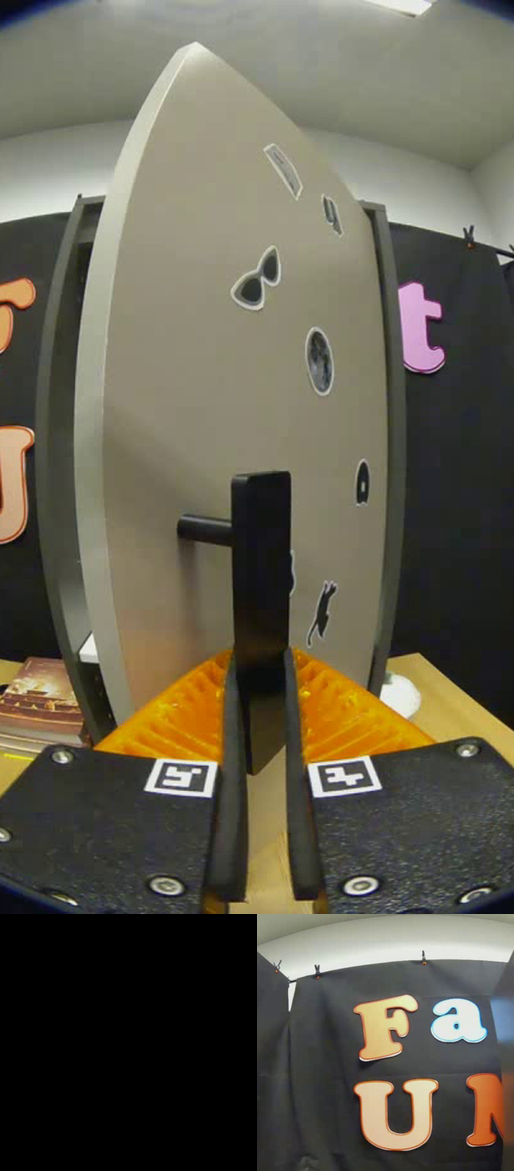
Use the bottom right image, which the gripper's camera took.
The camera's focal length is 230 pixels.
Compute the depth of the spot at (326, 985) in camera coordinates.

about 117.4 cm

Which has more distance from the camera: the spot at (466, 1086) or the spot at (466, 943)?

the spot at (466, 943)

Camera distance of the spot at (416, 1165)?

about 76.3 cm

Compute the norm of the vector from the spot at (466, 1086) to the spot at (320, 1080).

about 64.0 cm

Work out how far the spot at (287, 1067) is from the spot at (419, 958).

about 98.1 cm

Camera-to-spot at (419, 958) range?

about 122.1 cm

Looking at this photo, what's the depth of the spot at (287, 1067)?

about 94.0 cm

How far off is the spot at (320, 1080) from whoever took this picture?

about 96.7 cm

